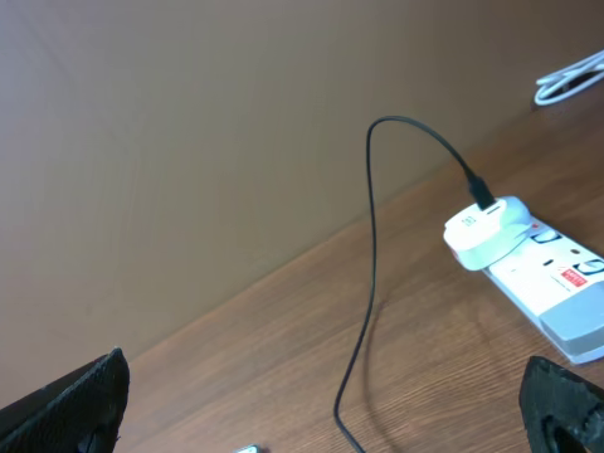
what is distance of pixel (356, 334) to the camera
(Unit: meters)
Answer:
0.406 m
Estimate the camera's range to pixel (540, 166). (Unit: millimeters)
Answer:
441 mm
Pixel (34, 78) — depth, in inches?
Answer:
21.6 in
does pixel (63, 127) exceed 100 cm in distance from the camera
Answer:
no
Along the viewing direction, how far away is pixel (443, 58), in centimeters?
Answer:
54.2 cm
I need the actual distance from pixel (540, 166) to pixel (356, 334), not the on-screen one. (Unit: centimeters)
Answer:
27.7 cm
